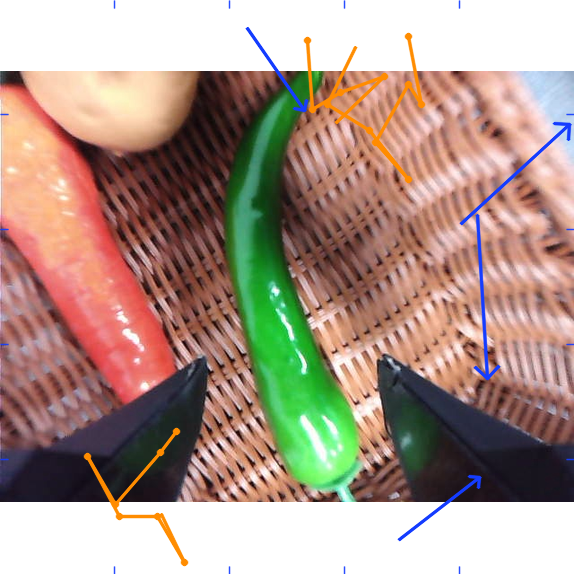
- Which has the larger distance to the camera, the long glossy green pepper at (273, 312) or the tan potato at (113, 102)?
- Farther: the long glossy green pepper
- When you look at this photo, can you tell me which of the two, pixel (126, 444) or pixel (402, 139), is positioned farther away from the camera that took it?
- It's pixel (402, 139).
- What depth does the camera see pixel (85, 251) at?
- I'd say 14.2 centimeters.
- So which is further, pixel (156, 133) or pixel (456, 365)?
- Pixel (456, 365) is the more distant one.
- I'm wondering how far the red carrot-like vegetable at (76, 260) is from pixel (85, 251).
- Somewhere around 0.4 centimeters.
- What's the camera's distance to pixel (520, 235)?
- 13.7 centimeters from the camera.
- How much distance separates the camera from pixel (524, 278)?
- That's 14.4 centimeters.
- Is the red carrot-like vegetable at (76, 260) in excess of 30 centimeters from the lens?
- Nope.
